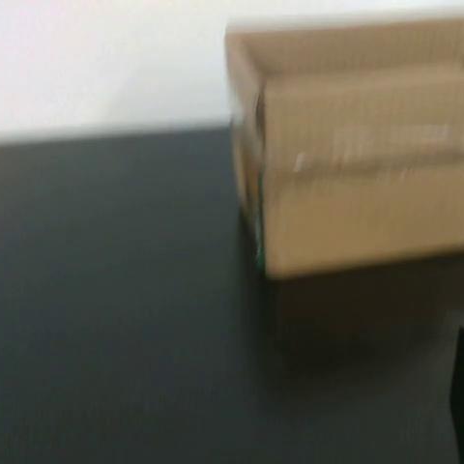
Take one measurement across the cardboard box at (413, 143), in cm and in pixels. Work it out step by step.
Actual size ≈ 16.0 cm
Edges: (406, 22), (420, 254)
Apparent size = √((420 - 406)² + (254 - 22)²) = 232 px
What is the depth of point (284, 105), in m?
0.30
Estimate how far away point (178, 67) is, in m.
0.55
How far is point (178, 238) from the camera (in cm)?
40.8
